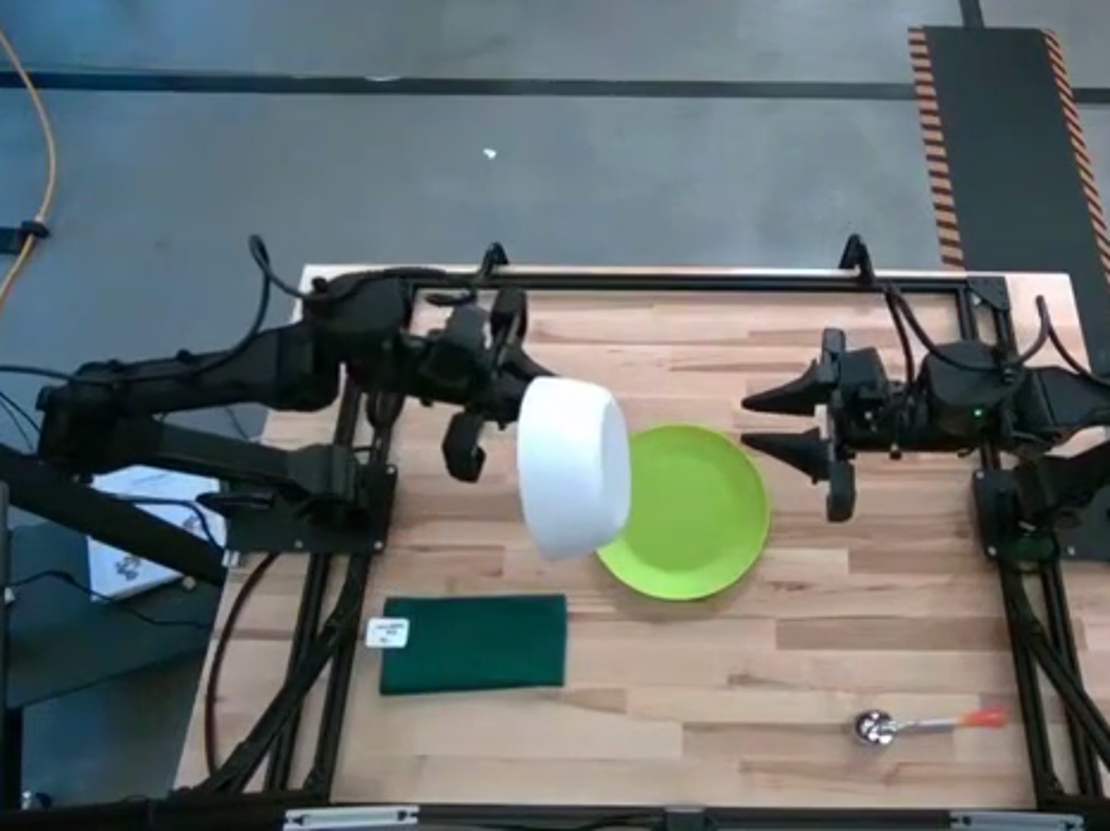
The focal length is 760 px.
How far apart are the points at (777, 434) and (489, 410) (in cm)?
25.9
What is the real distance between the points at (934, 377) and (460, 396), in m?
0.41
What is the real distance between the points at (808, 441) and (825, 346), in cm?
10.0
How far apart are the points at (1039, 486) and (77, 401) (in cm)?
99.2
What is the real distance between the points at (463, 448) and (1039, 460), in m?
0.67
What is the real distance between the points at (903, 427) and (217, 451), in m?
0.71
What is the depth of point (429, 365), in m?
0.66
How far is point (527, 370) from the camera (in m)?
0.69
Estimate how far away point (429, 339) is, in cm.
68.2
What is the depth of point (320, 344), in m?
0.66
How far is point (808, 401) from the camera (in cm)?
71.7
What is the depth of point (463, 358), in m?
0.64
